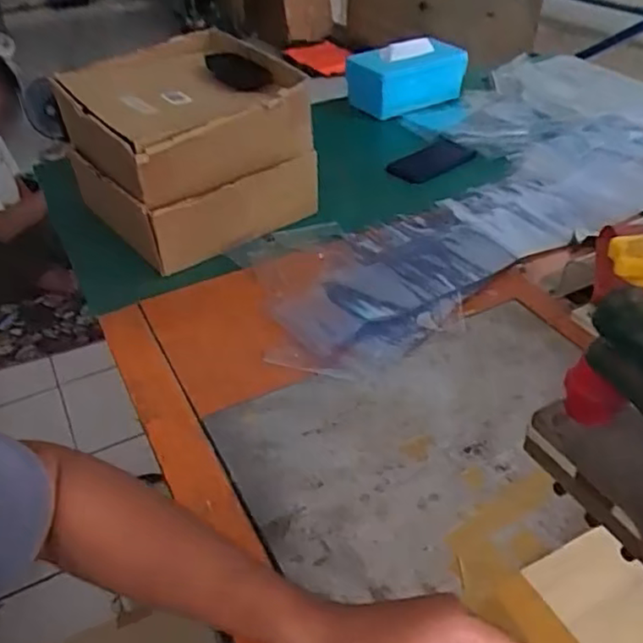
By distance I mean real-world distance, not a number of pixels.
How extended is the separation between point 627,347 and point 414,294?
40.1 centimetres

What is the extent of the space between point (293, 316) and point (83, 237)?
0.390 m

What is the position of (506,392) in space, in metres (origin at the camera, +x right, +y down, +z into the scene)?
(0.188, 0.072, 0.647)

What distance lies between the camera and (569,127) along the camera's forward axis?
111.2 centimetres

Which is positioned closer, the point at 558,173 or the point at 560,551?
the point at 560,551

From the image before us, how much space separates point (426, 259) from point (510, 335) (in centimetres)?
16.5

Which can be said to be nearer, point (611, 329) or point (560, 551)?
point (611, 329)

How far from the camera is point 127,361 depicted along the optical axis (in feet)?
2.351

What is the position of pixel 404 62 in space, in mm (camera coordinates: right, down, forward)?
(174, -540, 1326)

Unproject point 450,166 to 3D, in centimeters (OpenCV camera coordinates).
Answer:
(22.9, -27.5, 113.0)

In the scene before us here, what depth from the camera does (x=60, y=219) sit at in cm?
99.1

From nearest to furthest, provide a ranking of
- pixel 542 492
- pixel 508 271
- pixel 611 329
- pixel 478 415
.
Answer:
pixel 611 329
pixel 542 492
pixel 478 415
pixel 508 271

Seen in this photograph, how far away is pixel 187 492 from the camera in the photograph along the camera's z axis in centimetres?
57.2

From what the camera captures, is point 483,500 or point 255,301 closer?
point 483,500

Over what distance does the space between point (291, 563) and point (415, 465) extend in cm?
14.6

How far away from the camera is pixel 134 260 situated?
87.0 centimetres

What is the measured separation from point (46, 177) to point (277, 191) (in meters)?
0.427

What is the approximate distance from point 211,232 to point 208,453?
1.203 feet

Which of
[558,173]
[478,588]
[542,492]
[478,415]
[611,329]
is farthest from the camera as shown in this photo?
[558,173]

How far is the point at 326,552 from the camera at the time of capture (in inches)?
20.20

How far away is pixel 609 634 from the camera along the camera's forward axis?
17.82 inches

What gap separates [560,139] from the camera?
1.106 meters

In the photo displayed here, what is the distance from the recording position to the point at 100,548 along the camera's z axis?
446 mm
